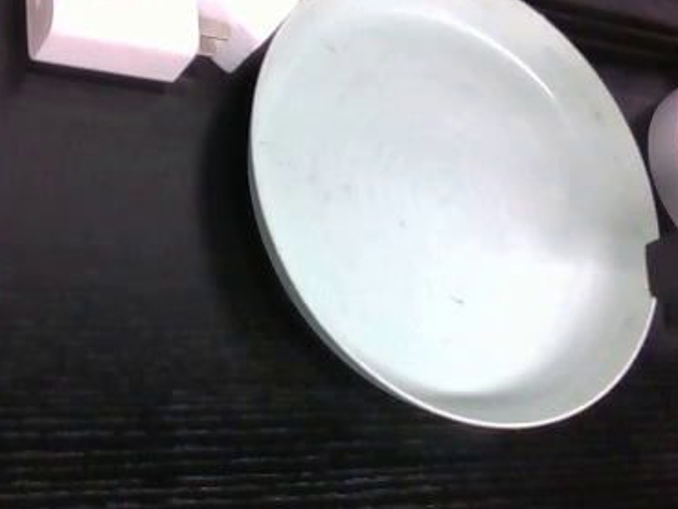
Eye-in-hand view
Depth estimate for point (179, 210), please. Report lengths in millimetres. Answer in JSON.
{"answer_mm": 395}
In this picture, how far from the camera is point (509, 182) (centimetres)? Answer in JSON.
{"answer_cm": 48}
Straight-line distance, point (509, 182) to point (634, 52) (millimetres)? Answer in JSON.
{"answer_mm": 121}
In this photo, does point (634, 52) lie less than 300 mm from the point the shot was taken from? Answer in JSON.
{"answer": false}
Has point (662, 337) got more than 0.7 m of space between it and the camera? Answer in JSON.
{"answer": false}
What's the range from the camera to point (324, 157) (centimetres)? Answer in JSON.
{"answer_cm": 43}
